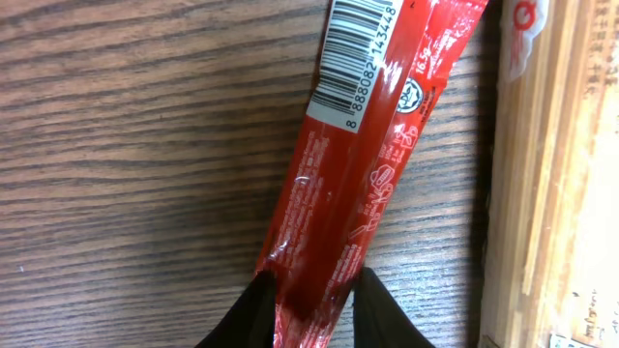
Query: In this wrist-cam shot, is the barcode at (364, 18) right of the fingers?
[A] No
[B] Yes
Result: B
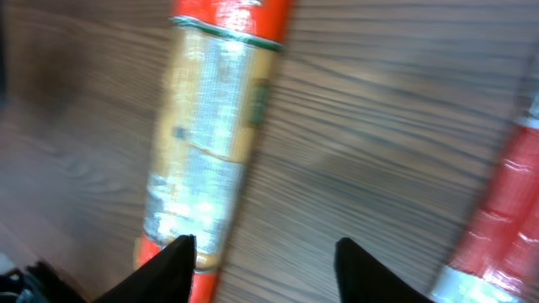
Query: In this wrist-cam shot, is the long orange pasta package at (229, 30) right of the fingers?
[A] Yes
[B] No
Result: B
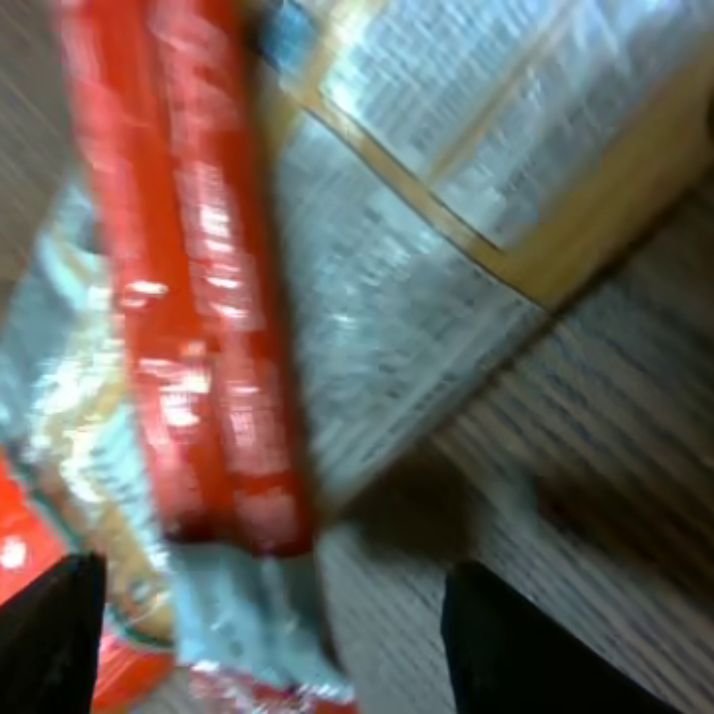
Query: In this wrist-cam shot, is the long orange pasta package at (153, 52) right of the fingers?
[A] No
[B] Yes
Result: A
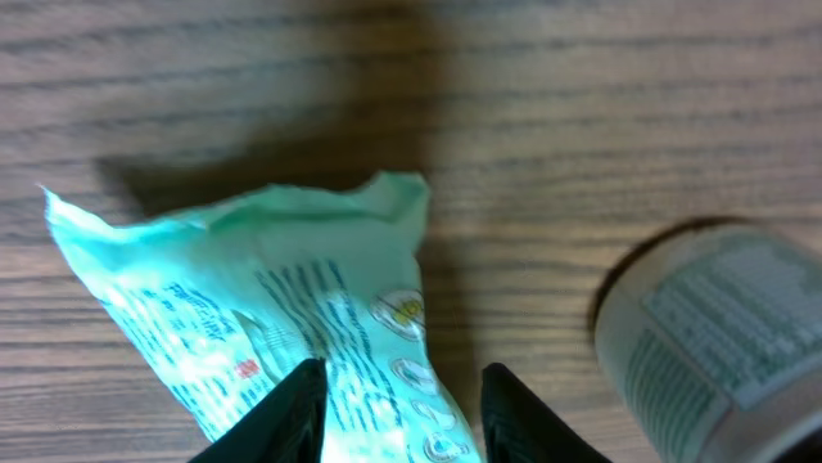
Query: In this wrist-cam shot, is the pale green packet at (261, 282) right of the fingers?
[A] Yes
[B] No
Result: B
